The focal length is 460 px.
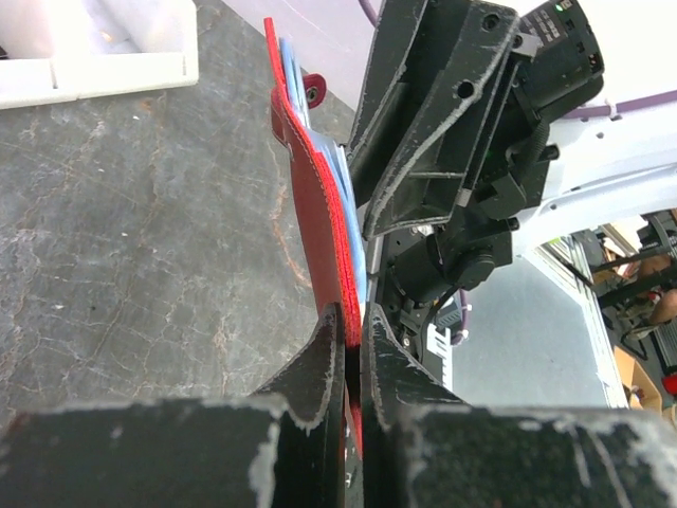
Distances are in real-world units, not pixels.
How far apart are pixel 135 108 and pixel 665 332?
427.9 centimetres

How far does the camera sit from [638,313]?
11.253 feet

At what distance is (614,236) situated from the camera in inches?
51.08

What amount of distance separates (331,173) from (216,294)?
0.847ft

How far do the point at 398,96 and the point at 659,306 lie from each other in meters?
3.780

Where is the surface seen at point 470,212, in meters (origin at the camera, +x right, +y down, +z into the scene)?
(0.123, -0.039, 0.419)

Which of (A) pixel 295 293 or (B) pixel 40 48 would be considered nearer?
(B) pixel 40 48

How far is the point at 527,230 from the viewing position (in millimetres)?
404

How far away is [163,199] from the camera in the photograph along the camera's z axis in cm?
38.2

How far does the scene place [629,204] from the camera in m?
0.392

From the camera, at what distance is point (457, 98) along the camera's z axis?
0.196m

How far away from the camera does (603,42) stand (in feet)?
1.937

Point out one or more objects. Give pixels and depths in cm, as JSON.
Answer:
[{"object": "red card holder", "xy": [318, 212], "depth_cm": 13.4}]

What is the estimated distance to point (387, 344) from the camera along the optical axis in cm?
10.5

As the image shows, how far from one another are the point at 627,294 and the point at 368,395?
3775mm

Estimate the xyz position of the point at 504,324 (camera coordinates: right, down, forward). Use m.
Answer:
(0.235, 0.100, 0.636)

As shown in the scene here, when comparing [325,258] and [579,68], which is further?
[579,68]
